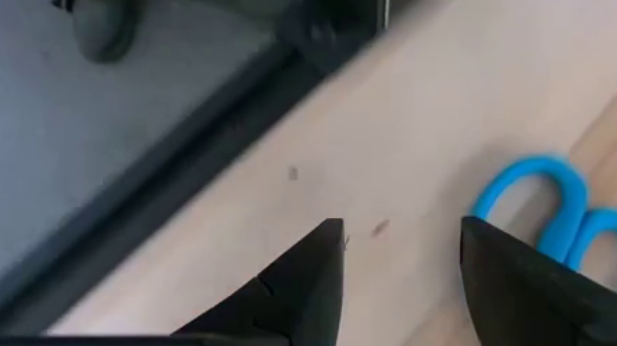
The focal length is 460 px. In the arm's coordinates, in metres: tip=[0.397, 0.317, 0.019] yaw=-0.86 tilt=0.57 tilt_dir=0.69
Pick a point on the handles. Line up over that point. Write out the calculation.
Handles: at (578, 238)
Spot straight below the gripper: (404, 245)
Error right in the image: about 0.049 m
Error up in the image: about 0.002 m
Image right, in the arm's axes = (cos(yaw), sin(yaw)) = (cos(-0.86), sin(-0.86)) = (0.652, -0.758)
Image up, in the arm's axes = (-sin(yaw), cos(yaw)) = (0.758, 0.652)
Move = error right * image right + error up * image up = 0.049 * (0.652, -0.758) + 0.002 * (0.758, 0.652) = (0.033, -0.036) m
Goal = tip + move = (0.397, 0.317) + (0.033, -0.036) = (0.430, 0.281) m
Distance to move = sqrt(0.033^2 + (-0.036)^2) = 0.049 m
Lined up before moving (within 0.02 m)? 0.049 >= 0.02, so no
